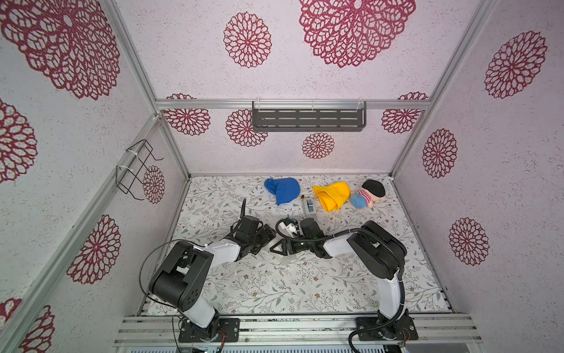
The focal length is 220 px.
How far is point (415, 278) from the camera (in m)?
0.871
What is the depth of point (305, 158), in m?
1.216
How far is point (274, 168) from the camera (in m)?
1.258
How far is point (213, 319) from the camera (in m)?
0.648
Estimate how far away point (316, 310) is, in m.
0.801
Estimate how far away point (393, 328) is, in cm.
65.0
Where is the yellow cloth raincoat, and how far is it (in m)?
(332, 196), 1.045 m
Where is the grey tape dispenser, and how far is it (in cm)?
(310, 203), 105.0 cm
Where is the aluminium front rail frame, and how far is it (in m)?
(257, 330), 0.772 m
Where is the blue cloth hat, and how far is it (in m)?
(285, 190), 1.122 m
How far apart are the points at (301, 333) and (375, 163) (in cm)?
94.0
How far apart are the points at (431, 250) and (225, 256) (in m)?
0.922
